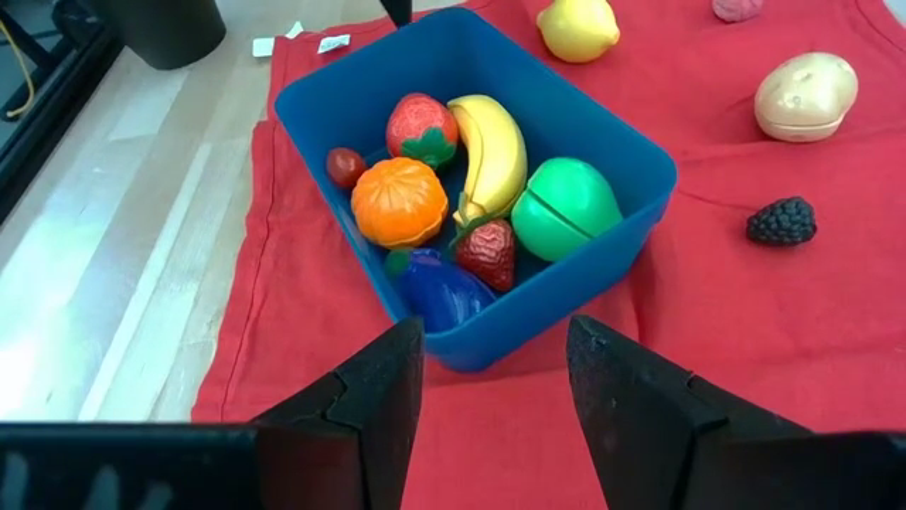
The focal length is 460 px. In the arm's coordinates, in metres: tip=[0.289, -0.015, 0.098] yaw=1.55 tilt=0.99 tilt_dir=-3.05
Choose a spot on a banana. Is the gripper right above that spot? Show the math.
Banana: at (489, 129)
Where the gripper would land: (525, 451)
Offset right in the image ≈ -0.003 m
Offset up in the image ≈ 0.162 m
Image right, in the arm's axes = (cos(yaw), sin(yaw)) = (cos(1.55), sin(1.55)) = (0.021, 1.000)
Image up, in the arm's axes = (-sin(yaw), cos(yaw)) = (-1.000, 0.021)
Move = offset right × image right + offset up × image up = -0.003 × (0.021, 1.000) + 0.162 × (-1.000, 0.021) = (-0.162, 0.000) m
Target = tip + move = (0.289, -0.015) + (-0.162, 0.000) = (0.127, -0.015) m
Distance to move = √((-0.162)² + 0.000²) = 0.162 m
Lined up (within 0.02 m)? 0.162 ≥ 0.02, so no
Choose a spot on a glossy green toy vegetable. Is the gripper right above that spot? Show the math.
Glossy green toy vegetable: at (568, 210)
Where the gripper would land: (525, 451)
Offset right in the image ≈ 0.030 m
Offset up in the image ≈ 0.089 m
Image right, in the arm's axes = (cos(yaw), sin(yaw)) = (cos(1.55), sin(1.55)) = (0.021, 1.000)
Image up, in the arm's axes = (-sin(yaw), cos(yaw)) = (-1.000, 0.021)
Move = offset right × image right + offset up × image up = 0.030 × (0.021, 1.000) + 0.089 × (-1.000, 0.021) = (-0.088, 0.032) m
Target = tip + move = (0.289, -0.015) + (-0.088, 0.032) = (0.201, 0.017) m
Distance to move = √((-0.088)² + 0.032²) = 0.094 m
Lined up (within 0.02 m)? 0.094 ≥ 0.02, so no
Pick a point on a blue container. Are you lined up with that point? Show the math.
Blue container: at (445, 57)
Where the gripper would land: (525, 451)
Offset right in the image ≈ -0.027 m
Offset up in the image ≈ 0.224 m
Image right, in the arm's axes = (cos(yaw), sin(yaw)) = (cos(1.55), sin(1.55)) = (0.021, 1.000)
Image up, in the arm's axes = (-sin(yaw), cos(yaw)) = (-1.000, 0.021)
Move = offset right × image right + offset up × image up = -0.027 × (0.021, 1.000) + 0.224 × (-1.000, 0.021) = (-0.225, -0.022) m
Target = tip + move = (0.289, -0.015) + (-0.225, -0.022) = (0.064, -0.037) m
Distance to move = √((-0.225)² + (-0.022)²) = 0.226 m
Lined up (within 0.02 m)? 0.226 ≥ 0.02, so no
